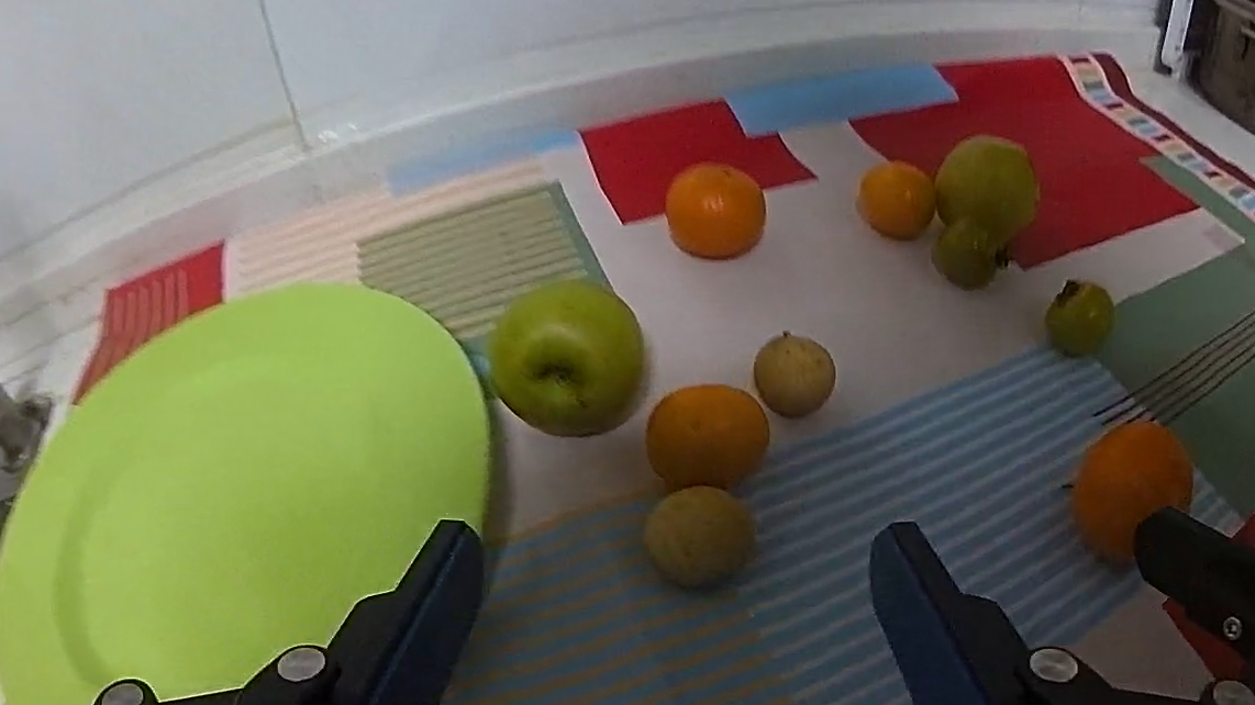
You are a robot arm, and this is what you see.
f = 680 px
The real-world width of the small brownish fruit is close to 0.028 meters.
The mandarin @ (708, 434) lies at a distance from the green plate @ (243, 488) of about 0.165 meters.
